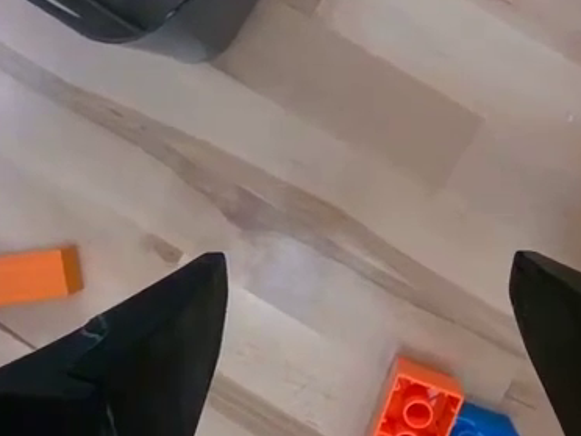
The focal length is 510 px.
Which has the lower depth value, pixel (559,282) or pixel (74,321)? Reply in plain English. Out of pixel (559,282) and pixel (74,321), closest to the camera is pixel (559,282).
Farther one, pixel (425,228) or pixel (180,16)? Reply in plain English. Of the two, pixel (425,228) and pixel (180,16), the farther is pixel (425,228).
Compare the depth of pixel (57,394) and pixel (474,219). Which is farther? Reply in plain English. Out of pixel (57,394) and pixel (474,219), the one further from the camera is pixel (474,219).
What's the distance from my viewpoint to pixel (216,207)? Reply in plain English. The camera is separated from pixel (216,207) by 259 mm.
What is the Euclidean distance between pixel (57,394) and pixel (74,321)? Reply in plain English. The Euclidean distance from pixel (57,394) to pixel (74,321) measures 240 mm.
